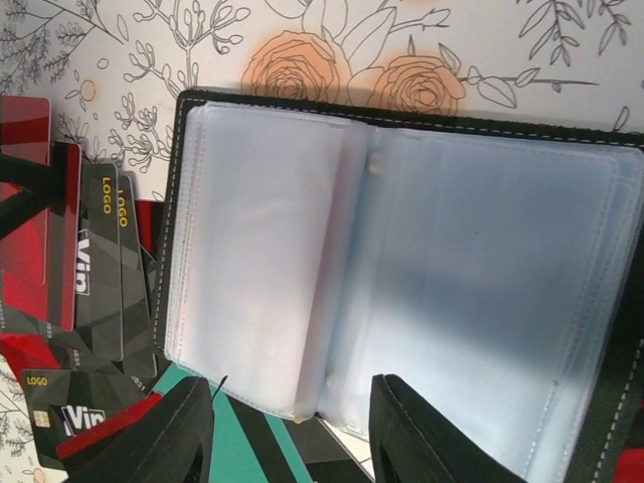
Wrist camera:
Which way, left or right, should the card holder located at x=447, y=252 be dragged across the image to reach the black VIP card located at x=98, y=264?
Left
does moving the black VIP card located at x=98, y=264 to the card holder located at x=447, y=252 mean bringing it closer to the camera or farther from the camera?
Closer
